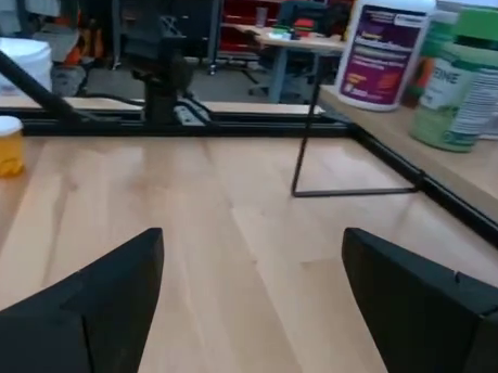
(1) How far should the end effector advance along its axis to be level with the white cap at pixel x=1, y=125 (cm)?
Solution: 30.3cm
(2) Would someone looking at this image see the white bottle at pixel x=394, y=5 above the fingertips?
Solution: yes
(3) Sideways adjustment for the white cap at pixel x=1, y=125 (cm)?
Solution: 26.2cm left
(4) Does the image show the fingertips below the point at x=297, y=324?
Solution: no
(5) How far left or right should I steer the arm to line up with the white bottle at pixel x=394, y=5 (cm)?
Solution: 13.3cm right
